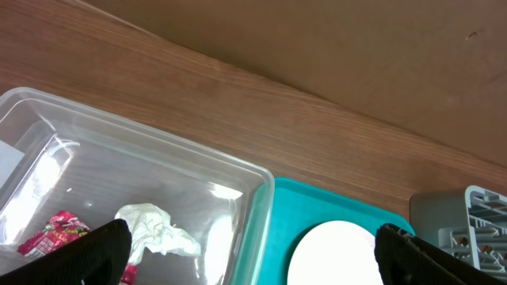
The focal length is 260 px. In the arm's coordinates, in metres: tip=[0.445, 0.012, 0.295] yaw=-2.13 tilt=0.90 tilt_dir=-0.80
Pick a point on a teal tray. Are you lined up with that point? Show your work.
Teal tray: at (306, 206)
Where the gripper would land, going straight down: (193, 248)
Error right in the picture ≈ 0.181 m
Error up in the picture ≈ 0.069 m
Picture right, in the arm's axes = (cos(yaw), sin(yaw)) = (cos(-2.13), sin(-2.13)) = (-0.531, -0.848)
Picture up, in the arm's axes = (-sin(yaw), cos(yaw)) = (0.848, -0.531)
Move = error right * picture right + error up * picture up = 0.181 * (-0.531, -0.848) + 0.069 * (0.848, -0.531) = (-0.038, -0.190) m
Goal = tip + move = (0.445, 0.012) + (-0.038, -0.190) = (0.407, -0.178) m
Length of the move = sqrt((-0.038)^2 + (-0.190)^2) = 0.194 m
Lined up (within 0.02 m)? 0.194 >= 0.02, so no
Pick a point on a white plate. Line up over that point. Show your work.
White plate: at (333, 256)
Where the gripper would land, going straight down: (193, 248)
Error right in the picture ≈ 0.223 m
Error up in the picture ≈ -0.010 m
Picture right, in the arm's axes = (cos(yaw), sin(yaw)) = (cos(-2.13), sin(-2.13)) = (-0.531, -0.848)
Picture up, in the arm's axes = (-sin(yaw), cos(yaw)) = (0.848, -0.531)
Move = error right * picture right + error up * picture up = 0.223 * (-0.531, -0.848) + (-0.010) * (0.848, -0.531) = (-0.127, -0.184) m
Goal = tip + move = (0.445, 0.012) + (-0.127, -0.184) = (0.318, -0.172) m
Length of the move = sqrt((-0.127)^2 + (-0.184)^2) = 0.224 m
Lined up to begin with (within 0.02 m)? 0.224 >= 0.02, so no
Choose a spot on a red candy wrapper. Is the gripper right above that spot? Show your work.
Red candy wrapper: at (66, 229)
Where the gripper would land, going straight down: (193, 248)
Error right in the picture ≈ -0.152 m
Error up in the picture ≈ 0.018 m
Picture right, in the arm's axes = (cos(yaw), sin(yaw)) = (cos(-2.13), sin(-2.13)) = (-0.531, -0.848)
Picture up, in the arm's axes = (-sin(yaw), cos(yaw)) = (0.848, -0.531)
Move = error right * picture right + error up * picture up = -0.152 * (-0.531, -0.848) + 0.018 * (0.848, -0.531) = (0.096, 0.119) m
Goal = tip + move = (0.445, 0.012) + (0.096, 0.119) = (0.541, 0.131) m
Length of the move = sqrt(0.096^2 + 0.119^2) = 0.153 m
Lined up (within 0.02 m)? 0.153 >= 0.02, so no
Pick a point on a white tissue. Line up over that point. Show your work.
White tissue: at (155, 236)
Where the gripper would land, going straight down: (193, 248)
Error right in the picture ≈ -0.048 m
Error up in the picture ≈ 0.012 m
Picture right, in the arm's axes = (cos(yaw), sin(yaw)) = (cos(-2.13), sin(-2.13)) = (-0.531, -0.848)
Picture up, in the arm's axes = (-sin(yaw), cos(yaw)) = (0.848, -0.531)
Move = error right * picture right + error up * picture up = -0.048 * (-0.531, -0.848) + 0.012 * (0.848, -0.531) = (0.036, 0.034) m
Goal = tip + move = (0.445, 0.012) + (0.036, 0.034) = (0.481, 0.046) m
Length of the move = sqrt(0.036^2 + 0.034^2) = 0.050 m
Lined up to begin with (within 0.02 m)? 0.050 >= 0.02, so no
